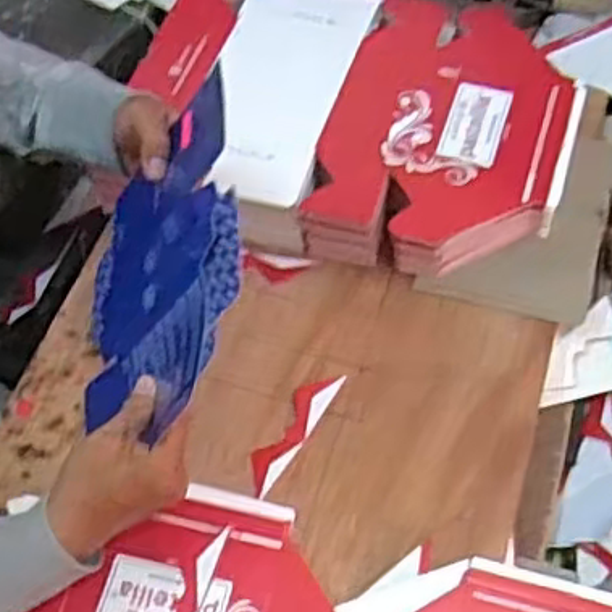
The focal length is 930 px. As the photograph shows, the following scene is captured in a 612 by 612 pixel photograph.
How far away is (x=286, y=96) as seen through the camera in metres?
0.82

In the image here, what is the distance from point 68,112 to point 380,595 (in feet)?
1.50

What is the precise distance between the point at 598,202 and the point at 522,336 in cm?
17.2

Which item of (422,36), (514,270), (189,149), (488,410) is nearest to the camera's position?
(189,149)

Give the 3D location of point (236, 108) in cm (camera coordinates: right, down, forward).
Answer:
(-6.1, -17.2, 81.0)

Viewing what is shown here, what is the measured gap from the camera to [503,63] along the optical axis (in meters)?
0.86

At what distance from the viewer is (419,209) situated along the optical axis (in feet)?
2.50

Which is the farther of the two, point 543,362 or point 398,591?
point 543,362

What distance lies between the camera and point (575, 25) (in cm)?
99.6

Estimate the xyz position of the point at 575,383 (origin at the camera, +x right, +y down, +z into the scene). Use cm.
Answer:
(22.0, 6.3, 76.2)

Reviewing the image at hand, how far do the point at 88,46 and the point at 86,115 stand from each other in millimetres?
247

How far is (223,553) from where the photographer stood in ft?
2.17

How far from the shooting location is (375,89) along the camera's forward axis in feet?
2.72

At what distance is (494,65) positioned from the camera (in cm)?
85.8

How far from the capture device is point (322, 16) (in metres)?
0.89

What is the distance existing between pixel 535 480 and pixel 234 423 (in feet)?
0.78

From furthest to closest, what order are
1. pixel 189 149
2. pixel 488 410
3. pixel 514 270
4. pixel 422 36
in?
1. pixel 422 36
2. pixel 514 270
3. pixel 488 410
4. pixel 189 149

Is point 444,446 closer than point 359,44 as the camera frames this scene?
Yes

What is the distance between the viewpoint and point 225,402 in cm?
74.2

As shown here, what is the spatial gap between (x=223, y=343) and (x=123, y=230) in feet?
0.42

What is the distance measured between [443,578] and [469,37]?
51.6cm

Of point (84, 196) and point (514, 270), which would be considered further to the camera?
point (84, 196)

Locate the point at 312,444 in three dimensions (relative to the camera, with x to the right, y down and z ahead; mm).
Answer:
(5, 108, 722)
